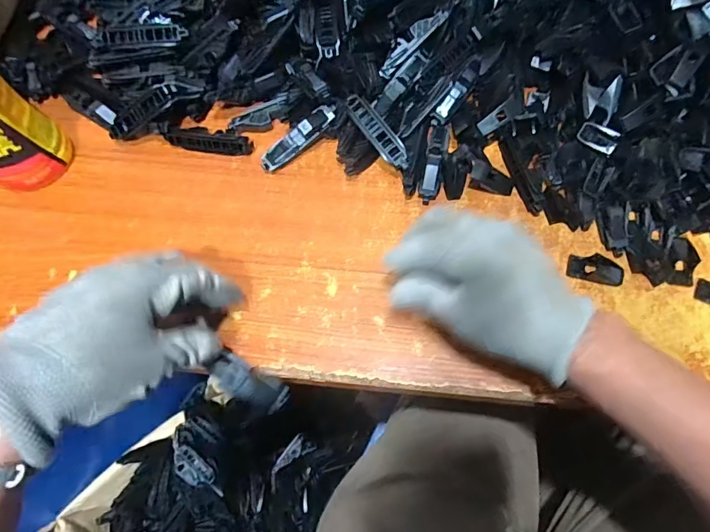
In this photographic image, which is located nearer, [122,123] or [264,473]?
[122,123]

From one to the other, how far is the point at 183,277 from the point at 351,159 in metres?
0.18

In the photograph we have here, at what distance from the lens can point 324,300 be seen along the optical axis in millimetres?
359

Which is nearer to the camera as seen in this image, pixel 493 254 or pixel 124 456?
pixel 493 254

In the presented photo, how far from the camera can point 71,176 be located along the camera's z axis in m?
0.43

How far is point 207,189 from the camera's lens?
16.25 inches

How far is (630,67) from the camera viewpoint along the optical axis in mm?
360

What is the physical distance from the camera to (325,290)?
362mm

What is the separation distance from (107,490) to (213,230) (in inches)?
22.59

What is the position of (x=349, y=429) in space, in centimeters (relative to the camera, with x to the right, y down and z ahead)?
(-0.8, 26.4, 72.5)

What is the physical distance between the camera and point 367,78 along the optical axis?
40.2 cm

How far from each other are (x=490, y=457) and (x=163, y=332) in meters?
0.29

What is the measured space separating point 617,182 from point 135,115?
16.58 inches

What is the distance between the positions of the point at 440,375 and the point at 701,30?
12.67 inches

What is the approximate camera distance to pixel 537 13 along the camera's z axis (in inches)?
15.08

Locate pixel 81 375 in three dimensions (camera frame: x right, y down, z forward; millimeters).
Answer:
(-134, 54, 231)

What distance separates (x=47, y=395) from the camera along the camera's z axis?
8.73 inches

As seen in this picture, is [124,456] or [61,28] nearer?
[61,28]

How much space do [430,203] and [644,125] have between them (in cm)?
18.3

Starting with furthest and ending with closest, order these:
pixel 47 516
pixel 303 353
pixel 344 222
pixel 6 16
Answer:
pixel 47 516 > pixel 6 16 > pixel 344 222 > pixel 303 353

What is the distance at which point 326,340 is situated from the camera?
0.34 m

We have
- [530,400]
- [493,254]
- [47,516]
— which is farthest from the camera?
[47,516]

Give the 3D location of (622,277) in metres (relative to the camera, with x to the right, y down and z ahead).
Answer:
(0.211, 0.009, 0.337)
